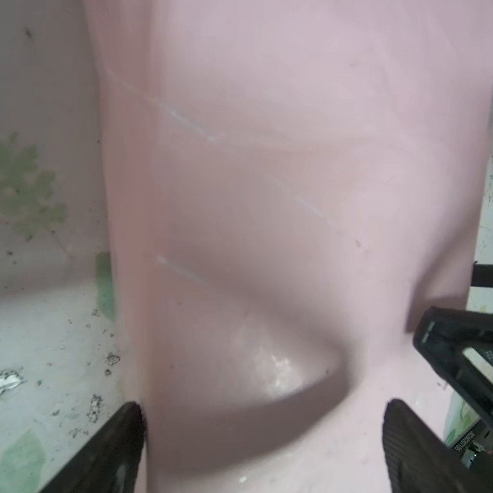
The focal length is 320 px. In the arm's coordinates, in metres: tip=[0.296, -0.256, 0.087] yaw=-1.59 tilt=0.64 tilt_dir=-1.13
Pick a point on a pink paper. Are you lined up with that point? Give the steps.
Pink paper: at (297, 82)
Where the gripper would land if lowered straight down: (173, 323)
Gap right in the picture ≈ -0.002 m
Gap up in the picture ≈ 0.084 m
Picture right, in the arm's axes = (cos(yaw), sin(yaw)) = (cos(-1.59), sin(-1.59)) = (-0.019, -1.000)
Picture up, in the arm's axes = (-sin(yaw), cos(yaw)) = (1.000, -0.019)
Move = gap right · picture right + gap up · picture up = -0.002 · (-0.019, -1.000) + 0.084 · (1.000, -0.019) = (0.084, 0.000) m
Target = tip + move = (0.296, -0.256) + (0.084, 0.000) = (0.380, -0.256) m
Distance to move = √(0.084² + 0.000²) = 0.084 m
Lined up (within 0.02 m)? 0.084 ≥ 0.02, so no
